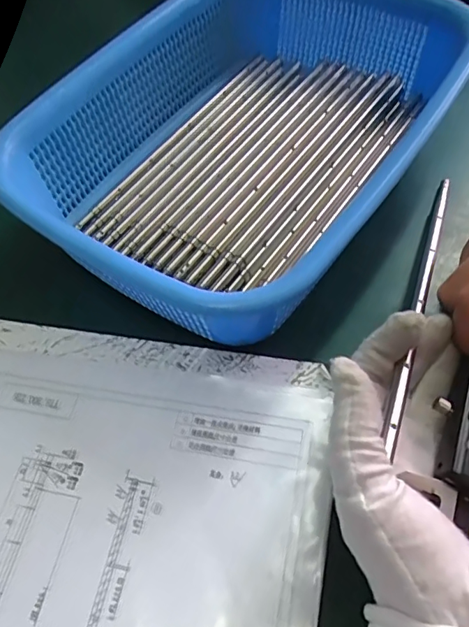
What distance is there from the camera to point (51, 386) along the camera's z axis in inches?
11.11

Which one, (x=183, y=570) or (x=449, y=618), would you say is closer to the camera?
(x=449, y=618)

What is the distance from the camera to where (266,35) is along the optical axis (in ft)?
1.309

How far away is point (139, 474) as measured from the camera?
0.253 meters

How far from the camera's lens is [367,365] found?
0.237m

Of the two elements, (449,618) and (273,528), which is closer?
(449,618)

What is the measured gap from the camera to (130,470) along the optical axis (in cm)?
25.4

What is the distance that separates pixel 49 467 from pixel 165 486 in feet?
0.199

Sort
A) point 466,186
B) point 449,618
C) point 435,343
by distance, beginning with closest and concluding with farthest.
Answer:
point 449,618 < point 435,343 < point 466,186

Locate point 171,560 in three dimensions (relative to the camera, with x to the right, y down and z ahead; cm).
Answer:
(-2.9, 11.1, 23.2)

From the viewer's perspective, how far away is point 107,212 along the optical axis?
34.0cm

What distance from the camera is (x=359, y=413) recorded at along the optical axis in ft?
0.636

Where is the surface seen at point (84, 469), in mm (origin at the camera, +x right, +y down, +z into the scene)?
(-75, 78, 256)

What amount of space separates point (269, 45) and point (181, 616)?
1.278 feet

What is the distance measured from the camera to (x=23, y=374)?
28.7 cm

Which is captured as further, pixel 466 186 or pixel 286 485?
pixel 466 186

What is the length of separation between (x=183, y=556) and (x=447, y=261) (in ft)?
0.746

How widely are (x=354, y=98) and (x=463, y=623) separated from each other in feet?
1.082

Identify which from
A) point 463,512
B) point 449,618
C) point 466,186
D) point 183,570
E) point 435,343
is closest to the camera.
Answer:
point 449,618

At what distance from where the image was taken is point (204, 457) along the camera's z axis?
25.4cm

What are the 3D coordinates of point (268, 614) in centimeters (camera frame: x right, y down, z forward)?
(1.4, 12.7, 21.7)

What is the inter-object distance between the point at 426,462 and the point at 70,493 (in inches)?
6.52

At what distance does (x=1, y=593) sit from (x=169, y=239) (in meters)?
0.203
